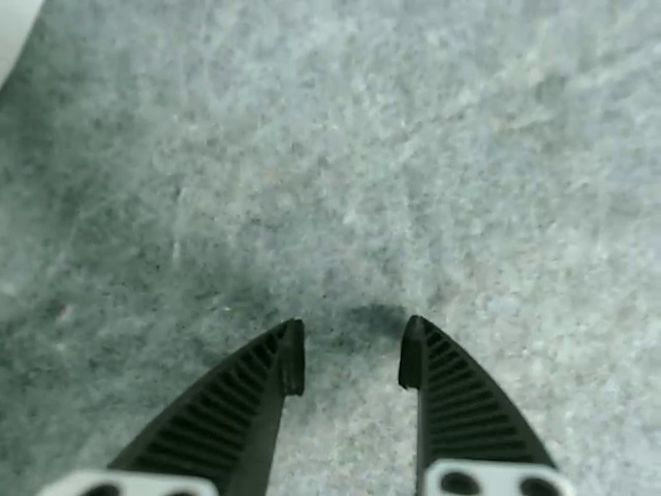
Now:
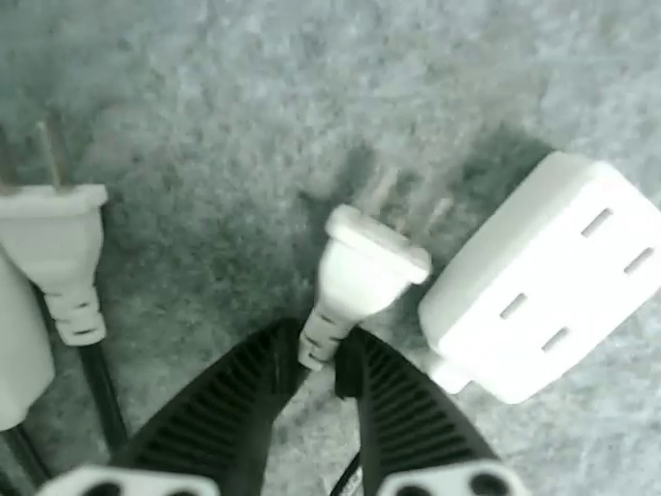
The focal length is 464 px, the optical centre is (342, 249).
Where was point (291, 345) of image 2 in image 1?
on the gripper
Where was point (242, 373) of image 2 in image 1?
on the gripper
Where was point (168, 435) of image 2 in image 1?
on the gripper
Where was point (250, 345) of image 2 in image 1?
on the gripper
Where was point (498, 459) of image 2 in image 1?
on the gripper
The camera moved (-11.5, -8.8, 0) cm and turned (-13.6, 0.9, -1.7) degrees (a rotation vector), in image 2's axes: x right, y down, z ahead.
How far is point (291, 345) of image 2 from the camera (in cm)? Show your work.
In image 1: it moves with the camera, so can't triangulate
Depth ≈ 11.8 cm
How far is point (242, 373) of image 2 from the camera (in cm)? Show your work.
In image 1: it moves with the camera, so can't triangulate
Depth ≈ 10.3 cm
